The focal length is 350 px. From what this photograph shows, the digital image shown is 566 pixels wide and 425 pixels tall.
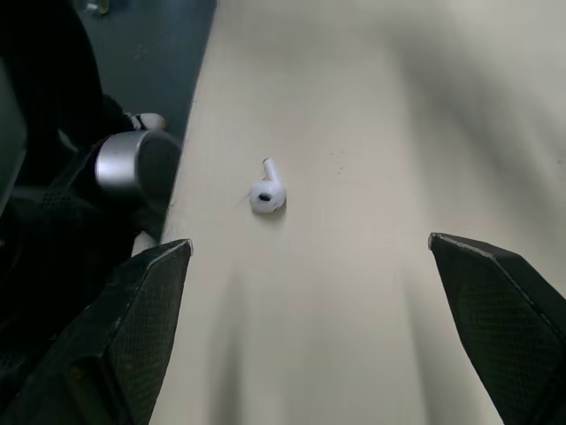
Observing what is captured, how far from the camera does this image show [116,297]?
0.065 m

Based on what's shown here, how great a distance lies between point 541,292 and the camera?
6.4 cm

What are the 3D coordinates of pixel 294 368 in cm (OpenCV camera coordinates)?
(0.4, 5.8, 13.1)

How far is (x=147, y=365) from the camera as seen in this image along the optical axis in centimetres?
7.1

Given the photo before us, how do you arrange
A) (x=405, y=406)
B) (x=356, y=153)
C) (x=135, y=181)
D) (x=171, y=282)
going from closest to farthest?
(x=171, y=282), (x=405, y=406), (x=356, y=153), (x=135, y=181)

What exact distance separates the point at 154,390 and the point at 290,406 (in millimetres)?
67

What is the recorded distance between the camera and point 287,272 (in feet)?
0.489

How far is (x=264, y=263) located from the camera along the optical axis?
0.494ft

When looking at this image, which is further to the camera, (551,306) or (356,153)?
(356,153)

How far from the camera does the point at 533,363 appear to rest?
0.200 ft

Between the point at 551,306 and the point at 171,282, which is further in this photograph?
the point at 171,282

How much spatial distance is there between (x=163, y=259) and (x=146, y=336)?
18 mm

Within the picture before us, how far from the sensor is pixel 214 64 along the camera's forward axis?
0.667 ft

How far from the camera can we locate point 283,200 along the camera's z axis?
0.513 ft

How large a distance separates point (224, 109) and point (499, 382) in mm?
170

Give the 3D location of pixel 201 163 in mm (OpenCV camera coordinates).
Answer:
(-42, -26, 174)

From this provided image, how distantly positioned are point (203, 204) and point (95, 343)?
0.360ft

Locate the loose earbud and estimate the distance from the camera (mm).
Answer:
(266,194), 151 mm
